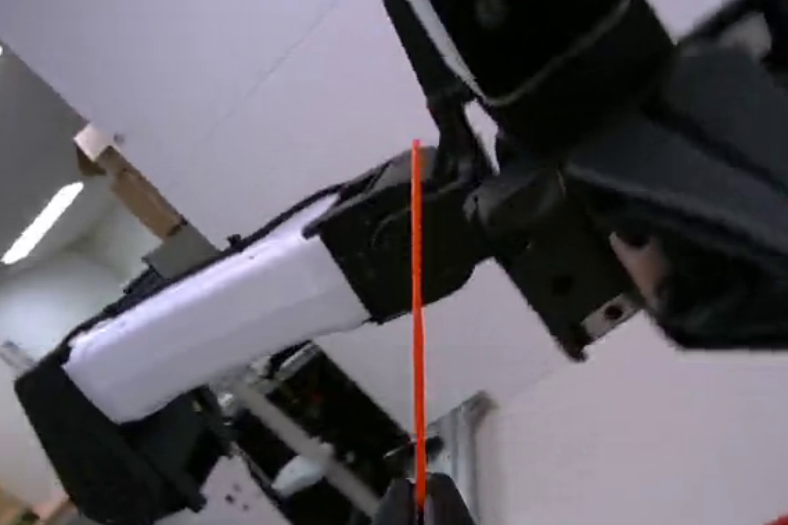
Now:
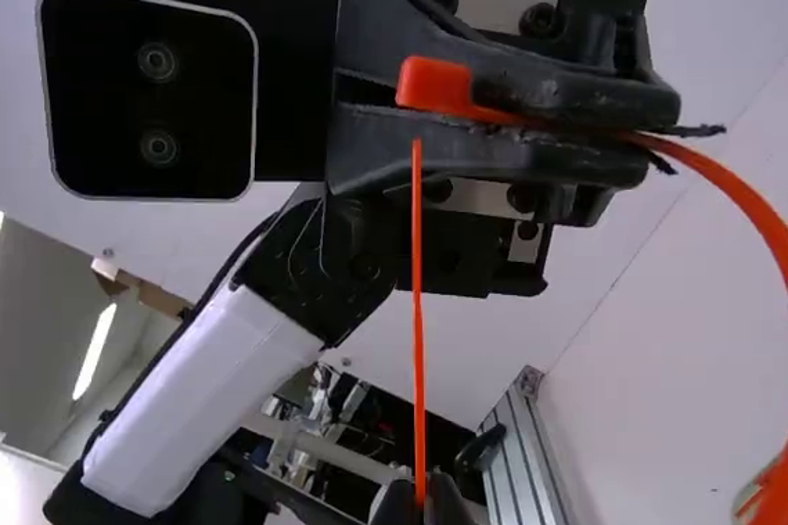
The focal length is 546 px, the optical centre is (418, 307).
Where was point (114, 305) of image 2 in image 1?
[80, 184]
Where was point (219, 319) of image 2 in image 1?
[267, 261]
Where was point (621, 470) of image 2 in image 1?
[542, 519]
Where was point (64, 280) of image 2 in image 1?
[39, 141]
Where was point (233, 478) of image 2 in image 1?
[199, 410]
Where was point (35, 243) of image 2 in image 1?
[22, 92]
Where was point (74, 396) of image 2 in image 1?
[4, 260]
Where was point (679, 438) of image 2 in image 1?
[608, 508]
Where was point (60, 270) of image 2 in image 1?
[38, 130]
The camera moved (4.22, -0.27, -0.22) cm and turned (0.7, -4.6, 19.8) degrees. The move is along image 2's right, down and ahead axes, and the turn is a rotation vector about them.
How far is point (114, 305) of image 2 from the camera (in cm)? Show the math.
Same point in image 1: (80, 184)
Lens distortion: small
Corrected for the turn = (80, 184) rotated by (-0.7, 4.6, -19.8) degrees = (118, 305)
Parallax in x = 118 - 114 = 4 px, too small to triangulate
Depth ≈ 417.5 cm
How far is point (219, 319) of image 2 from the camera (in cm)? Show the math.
Same point in image 1: (267, 261)
Lens distortion: small
Corrected for the turn = (267, 261) rotated by (-0.7, 4.6, -19.8) degrees = (307, 314)
Parallax in x = 307 - 219 = 88 px
Pixels from centre = 307 - 418 = -111 px
Depth = (focal length * move right - pixels from centre * move ahead) / parallax = (546 * 4.22 - (-111) * (-0.22)) / 88 = (2304.12 - 24.42) / 88 = 2279.7 / 88 = 25.9 cm
